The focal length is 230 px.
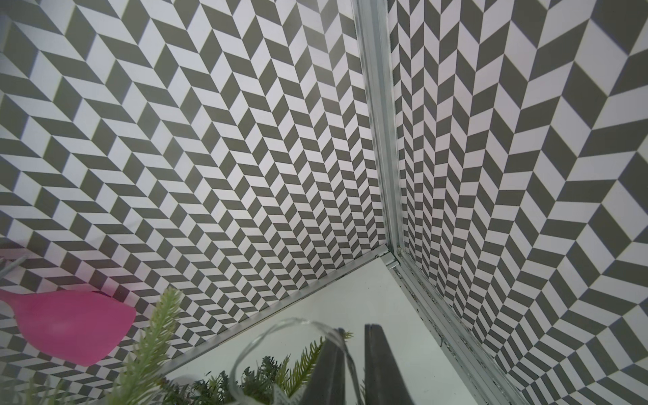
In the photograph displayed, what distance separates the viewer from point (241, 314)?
53.7cm

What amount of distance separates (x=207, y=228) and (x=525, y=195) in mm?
433

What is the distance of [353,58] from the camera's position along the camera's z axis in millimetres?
323

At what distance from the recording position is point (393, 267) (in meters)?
0.561

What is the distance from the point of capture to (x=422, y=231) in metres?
0.462

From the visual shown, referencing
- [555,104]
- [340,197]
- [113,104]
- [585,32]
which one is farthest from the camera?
[340,197]

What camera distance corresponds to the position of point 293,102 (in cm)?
32.2

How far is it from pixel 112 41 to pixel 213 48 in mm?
92

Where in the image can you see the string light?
[293, 319]

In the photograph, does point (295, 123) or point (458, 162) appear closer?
point (458, 162)

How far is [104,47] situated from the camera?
22.8 cm

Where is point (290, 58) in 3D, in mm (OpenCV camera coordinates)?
(-50, -178, 292)

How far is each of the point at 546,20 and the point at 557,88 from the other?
0.146ft

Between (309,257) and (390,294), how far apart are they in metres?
0.200

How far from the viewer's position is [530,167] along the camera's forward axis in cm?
21.0

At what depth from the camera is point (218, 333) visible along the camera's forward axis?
0.540 metres

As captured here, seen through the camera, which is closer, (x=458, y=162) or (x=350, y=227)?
(x=458, y=162)

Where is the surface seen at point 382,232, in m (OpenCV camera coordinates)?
(0.134, 0.063, 0.575)
